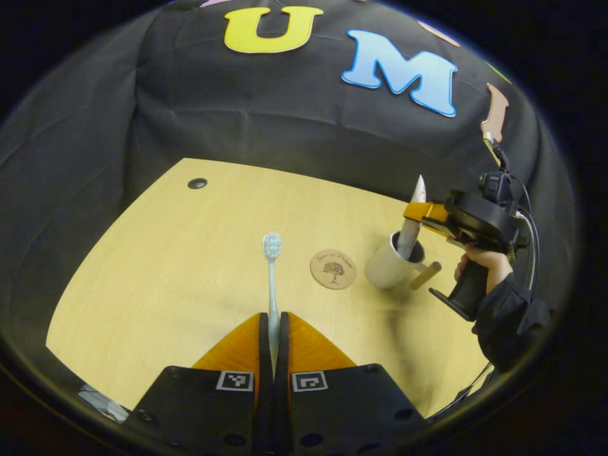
<question>I'd like the distance from the camera to the point at (310,186). No need to be exact. Write numbers in words.</question>
<answer>Sixty-six centimetres.</answer>
<question>Please tell me the depth of the point at (289,190) as seen from the camera. No need to be exact. Write numbers in words.</question>
<answer>Sixty-one centimetres.</answer>
<question>Depth estimate for the point at (434,259), please. No need to be exact. Write numbers in words.</question>
<answer>Fifty-two centimetres.</answer>
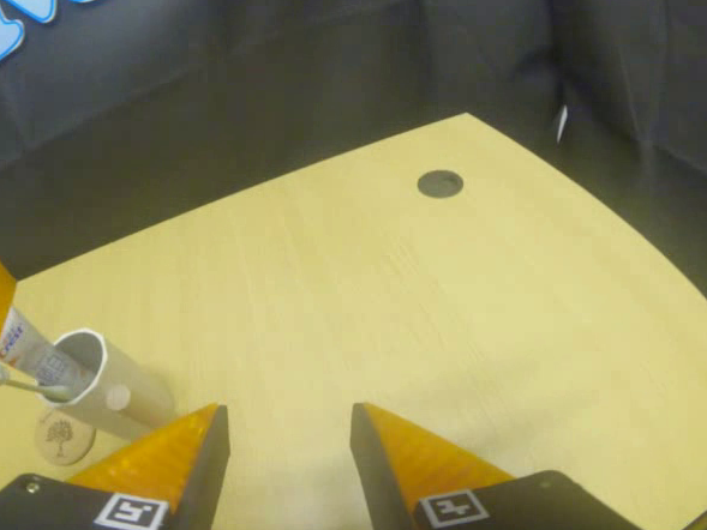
<question>I'd like the distance from the camera to the point at (21,65). No need to be exact. Write numbers in words.</question>
<answer>Thirty-one centimetres.</answer>
<question>Please tell me the depth of the point at (63,132) as seen from the camera. No need to be exact. Write numbers in words.</question>
<answer>Forty centimetres.</answer>
<question>Depth estimate for the point at (371,383), please. No need to be exact. Write numbers in words.</question>
<answer>Twenty-seven centimetres.</answer>
